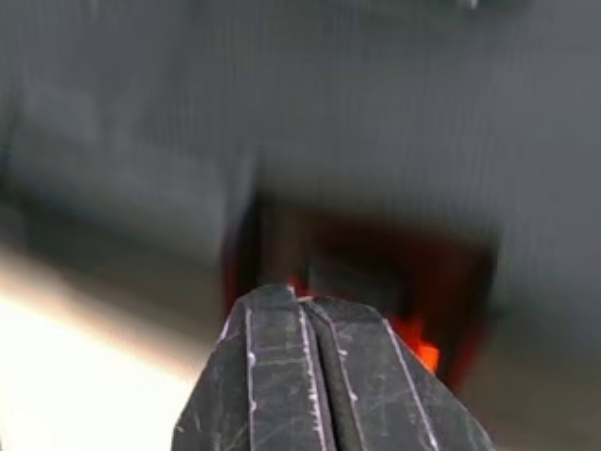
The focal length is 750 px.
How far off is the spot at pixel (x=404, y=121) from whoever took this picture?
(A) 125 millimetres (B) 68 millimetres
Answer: (A) 125 millimetres
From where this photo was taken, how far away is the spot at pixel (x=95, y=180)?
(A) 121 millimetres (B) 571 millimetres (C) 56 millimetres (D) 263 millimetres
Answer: (A) 121 millimetres
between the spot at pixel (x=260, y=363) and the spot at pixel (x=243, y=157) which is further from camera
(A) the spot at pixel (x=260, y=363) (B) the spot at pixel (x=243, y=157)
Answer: (B) the spot at pixel (x=243, y=157)
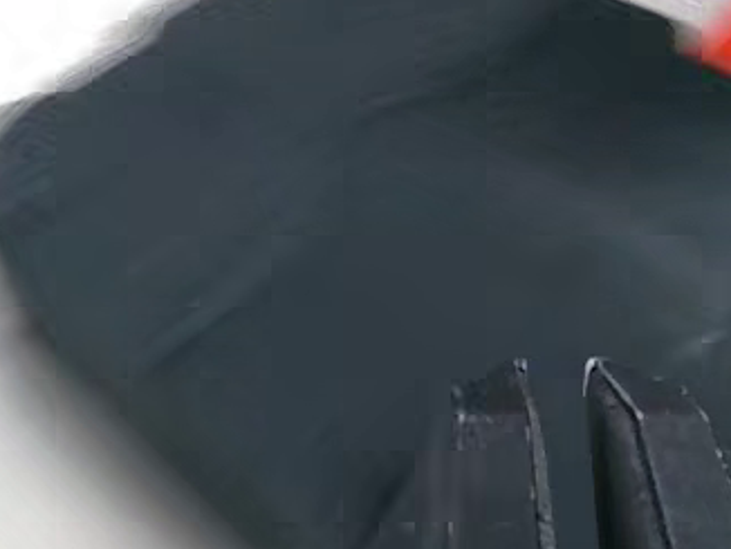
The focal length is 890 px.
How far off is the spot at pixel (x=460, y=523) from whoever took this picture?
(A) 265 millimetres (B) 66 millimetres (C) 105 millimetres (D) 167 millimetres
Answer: (B) 66 millimetres
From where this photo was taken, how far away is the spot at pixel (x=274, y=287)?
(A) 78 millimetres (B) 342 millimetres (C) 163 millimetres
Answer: (C) 163 millimetres
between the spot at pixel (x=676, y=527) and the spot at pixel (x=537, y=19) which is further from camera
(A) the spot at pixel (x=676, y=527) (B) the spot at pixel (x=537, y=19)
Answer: (B) the spot at pixel (x=537, y=19)
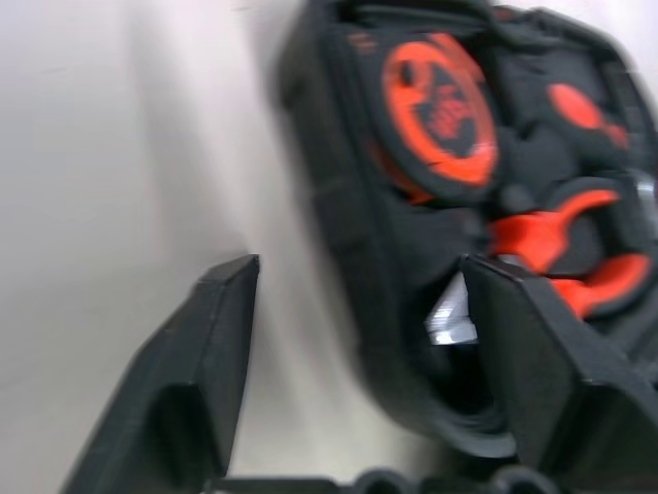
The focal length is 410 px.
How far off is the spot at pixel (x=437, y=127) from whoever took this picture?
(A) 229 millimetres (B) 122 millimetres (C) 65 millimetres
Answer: (B) 122 millimetres
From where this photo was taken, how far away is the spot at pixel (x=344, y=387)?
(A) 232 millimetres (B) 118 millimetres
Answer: (B) 118 millimetres
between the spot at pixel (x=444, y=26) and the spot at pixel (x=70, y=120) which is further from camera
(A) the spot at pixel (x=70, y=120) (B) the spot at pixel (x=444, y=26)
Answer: (B) the spot at pixel (x=444, y=26)
